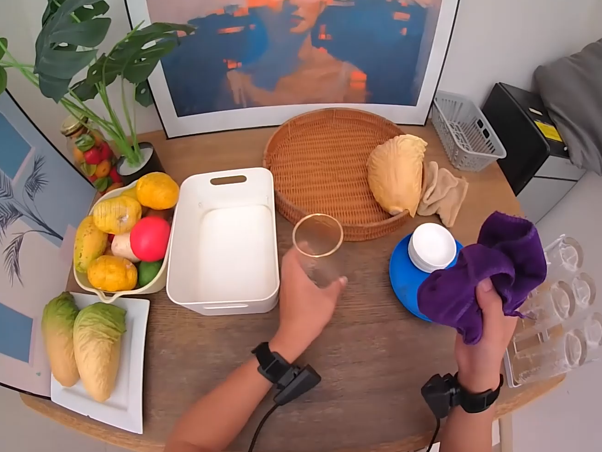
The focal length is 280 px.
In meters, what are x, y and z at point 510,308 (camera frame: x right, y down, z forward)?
(0.197, 0.078, 0.206)

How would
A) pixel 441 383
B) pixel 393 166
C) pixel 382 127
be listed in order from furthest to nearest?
pixel 382 127 > pixel 393 166 > pixel 441 383

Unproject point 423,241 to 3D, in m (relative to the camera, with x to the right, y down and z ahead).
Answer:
(0.214, 0.026, 0.465)

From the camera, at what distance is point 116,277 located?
1.246 ft

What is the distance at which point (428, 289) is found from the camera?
23.5 centimetres

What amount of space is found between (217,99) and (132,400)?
0.649 m

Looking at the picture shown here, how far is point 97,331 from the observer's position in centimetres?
32.9

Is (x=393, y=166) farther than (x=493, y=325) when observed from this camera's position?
Yes

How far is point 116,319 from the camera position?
1.240 feet

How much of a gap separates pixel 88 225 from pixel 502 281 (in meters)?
0.602

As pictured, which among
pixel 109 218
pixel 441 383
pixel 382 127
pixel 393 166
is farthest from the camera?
pixel 382 127

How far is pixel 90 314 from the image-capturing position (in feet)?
1.125

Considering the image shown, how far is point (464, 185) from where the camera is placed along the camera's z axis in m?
0.549

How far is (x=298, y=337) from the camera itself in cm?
34.9

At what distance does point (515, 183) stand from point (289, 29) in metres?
0.652

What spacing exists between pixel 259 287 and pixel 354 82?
1.608 ft

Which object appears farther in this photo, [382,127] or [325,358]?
[382,127]

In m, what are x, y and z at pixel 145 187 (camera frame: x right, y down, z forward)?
(-0.256, -0.063, 0.414)

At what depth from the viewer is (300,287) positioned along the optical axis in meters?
0.373

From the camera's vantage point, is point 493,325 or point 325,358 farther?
point 325,358

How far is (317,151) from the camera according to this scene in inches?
24.95

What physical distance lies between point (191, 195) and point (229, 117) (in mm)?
288

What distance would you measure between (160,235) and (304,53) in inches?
18.11
